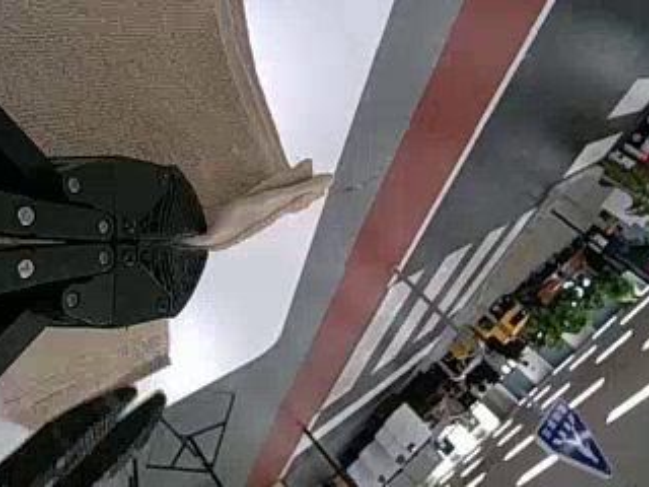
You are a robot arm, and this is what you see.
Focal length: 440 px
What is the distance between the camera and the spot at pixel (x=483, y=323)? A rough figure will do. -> approximately 8.5m
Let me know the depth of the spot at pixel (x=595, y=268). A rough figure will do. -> approximately 10.5m
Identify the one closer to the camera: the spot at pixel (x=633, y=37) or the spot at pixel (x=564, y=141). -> the spot at pixel (x=633, y=37)
